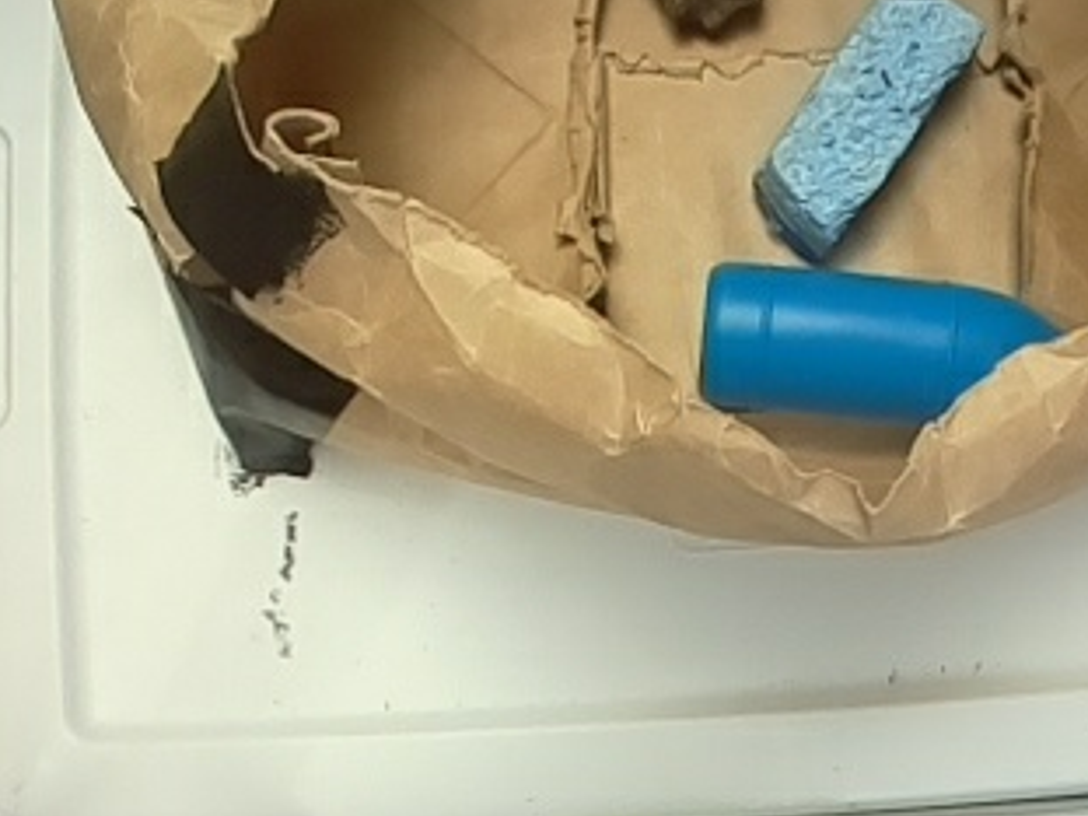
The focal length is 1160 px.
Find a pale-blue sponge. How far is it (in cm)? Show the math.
Position in the image: (911, 47)
Edge pixels: (822, 80), (911, 143)
Size in the image = √((911 − 822)² + (143 − 80)²) = 109 px
True size ≈ 2.6 cm
Distance = focal length × true size / size in the image = 1160 × 2.6 / 109 = 27.7 cm
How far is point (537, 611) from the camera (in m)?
0.287
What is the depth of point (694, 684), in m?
0.284
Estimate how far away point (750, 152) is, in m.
0.293
